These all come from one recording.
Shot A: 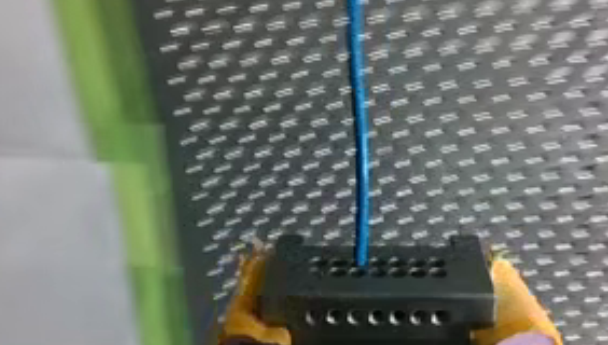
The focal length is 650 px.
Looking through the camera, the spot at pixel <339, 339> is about 0.12 m away.
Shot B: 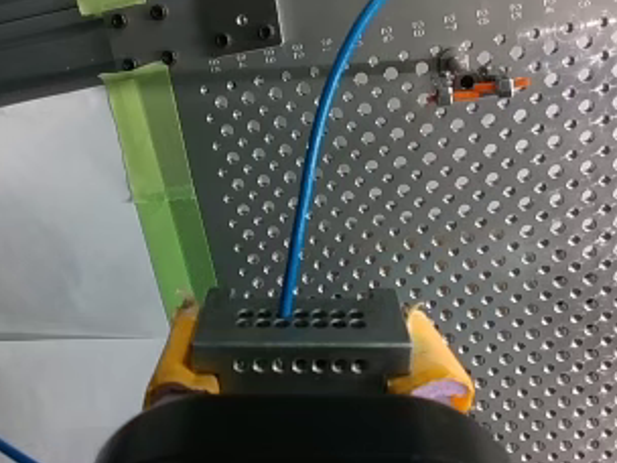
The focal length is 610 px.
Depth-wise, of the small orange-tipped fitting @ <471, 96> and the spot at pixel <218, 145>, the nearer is the small orange-tipped fitting @ <471, 96>.
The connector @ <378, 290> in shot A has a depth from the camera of 0.11 m.
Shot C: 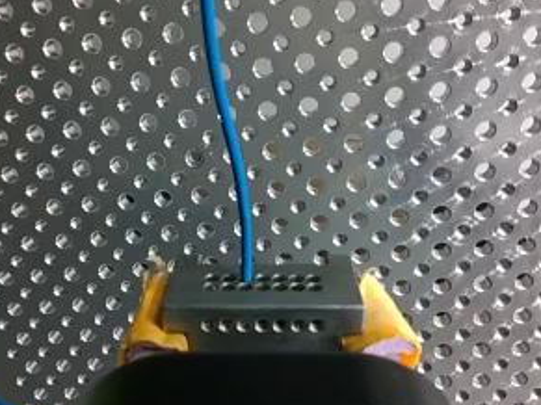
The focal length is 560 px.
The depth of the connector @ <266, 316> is 0.12 m.
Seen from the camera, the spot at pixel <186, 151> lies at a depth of 0.28 m.
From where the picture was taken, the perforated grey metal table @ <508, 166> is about 0.27 m away.
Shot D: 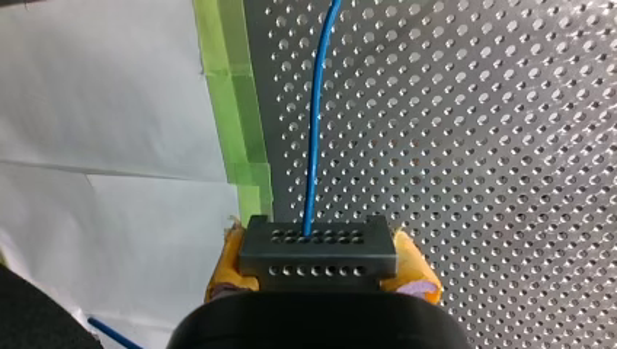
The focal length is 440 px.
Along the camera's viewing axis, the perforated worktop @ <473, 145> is 0.42 m out.
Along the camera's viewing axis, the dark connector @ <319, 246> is 0.12 m out.
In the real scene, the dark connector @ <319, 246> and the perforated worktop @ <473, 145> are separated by 0.34 m, point to point.
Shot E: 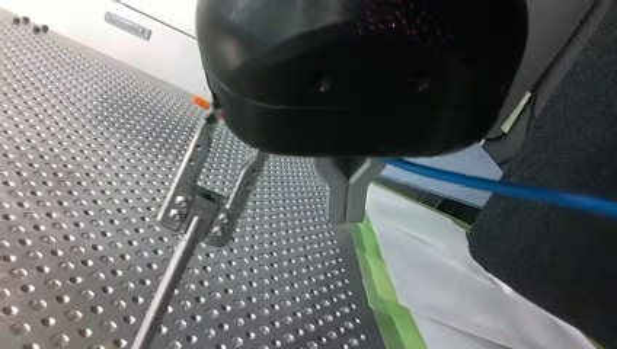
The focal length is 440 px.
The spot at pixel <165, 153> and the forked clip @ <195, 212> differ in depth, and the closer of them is the forked clip @ <195, 212>.
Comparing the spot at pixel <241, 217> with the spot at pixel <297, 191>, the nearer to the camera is the spot at pixel <241, 217>.
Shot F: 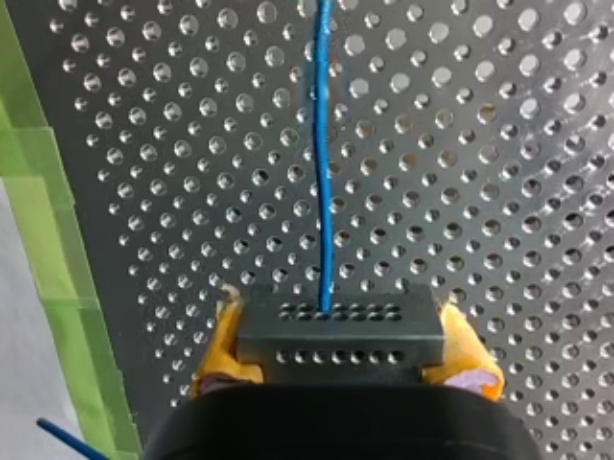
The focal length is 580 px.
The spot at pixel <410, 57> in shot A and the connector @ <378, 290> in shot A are 0.28 m apart.
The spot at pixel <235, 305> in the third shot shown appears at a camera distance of 0.11 m.
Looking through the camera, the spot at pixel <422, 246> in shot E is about 0.69 m away.
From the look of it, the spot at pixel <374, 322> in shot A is 0.12 m from the camera.
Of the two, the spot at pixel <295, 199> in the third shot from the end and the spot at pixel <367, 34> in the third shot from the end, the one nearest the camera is the spot at pixel <367, 34> in the third shot from the end.
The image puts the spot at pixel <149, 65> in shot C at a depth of 0.27 m.
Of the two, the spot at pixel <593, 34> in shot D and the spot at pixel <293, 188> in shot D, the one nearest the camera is the spot at pixel <593, 34> in shot D.
